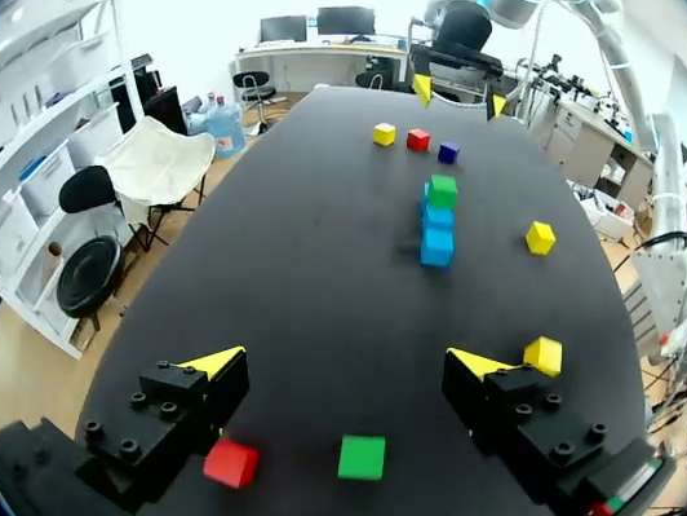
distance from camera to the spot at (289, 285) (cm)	28.3
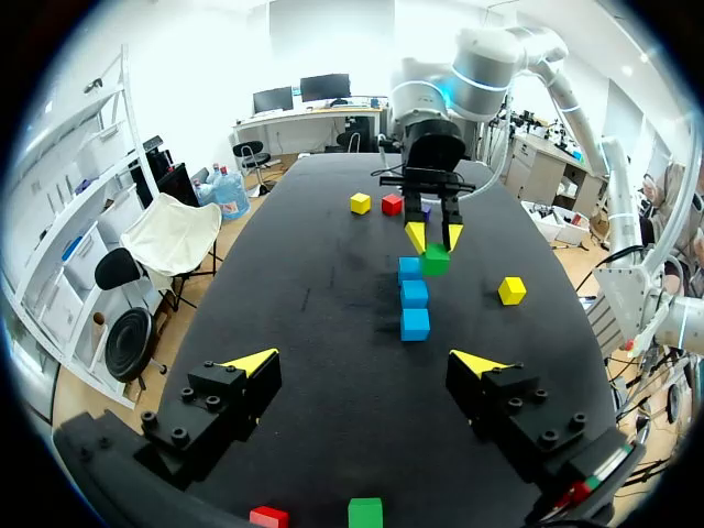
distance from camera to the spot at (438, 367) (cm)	25.1
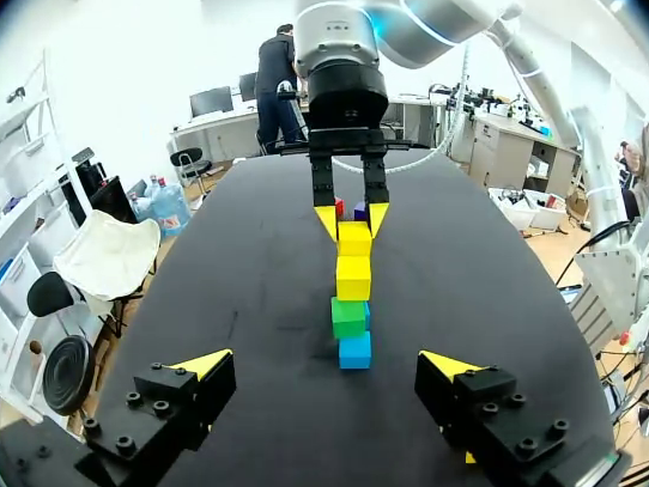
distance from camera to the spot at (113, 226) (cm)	108.0
